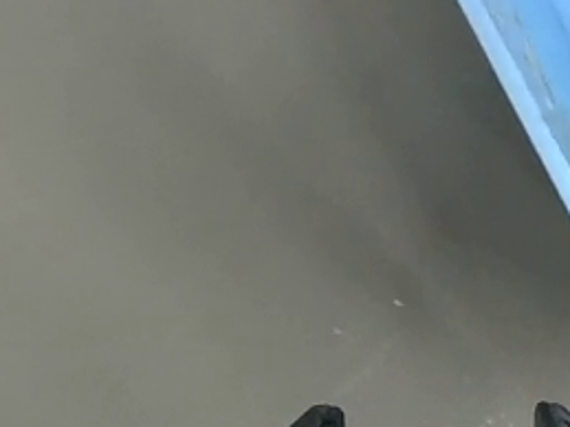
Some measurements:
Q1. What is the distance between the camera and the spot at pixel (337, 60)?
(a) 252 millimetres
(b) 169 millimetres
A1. (b)

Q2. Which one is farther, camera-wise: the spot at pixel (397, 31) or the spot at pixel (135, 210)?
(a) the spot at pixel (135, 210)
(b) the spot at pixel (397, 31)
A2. (a)

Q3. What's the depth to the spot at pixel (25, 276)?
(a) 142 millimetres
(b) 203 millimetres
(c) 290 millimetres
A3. (b)

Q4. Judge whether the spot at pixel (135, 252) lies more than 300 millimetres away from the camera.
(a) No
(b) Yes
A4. (a)

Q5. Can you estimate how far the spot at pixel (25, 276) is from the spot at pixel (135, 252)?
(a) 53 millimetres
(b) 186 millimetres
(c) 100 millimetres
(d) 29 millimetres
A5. (d)

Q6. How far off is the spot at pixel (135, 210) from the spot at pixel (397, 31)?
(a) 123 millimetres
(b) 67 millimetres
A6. (b)

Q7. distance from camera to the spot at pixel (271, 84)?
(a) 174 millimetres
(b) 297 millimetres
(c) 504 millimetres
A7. (a)

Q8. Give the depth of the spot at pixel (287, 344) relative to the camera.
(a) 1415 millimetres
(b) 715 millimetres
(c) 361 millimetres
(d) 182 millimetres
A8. (d)

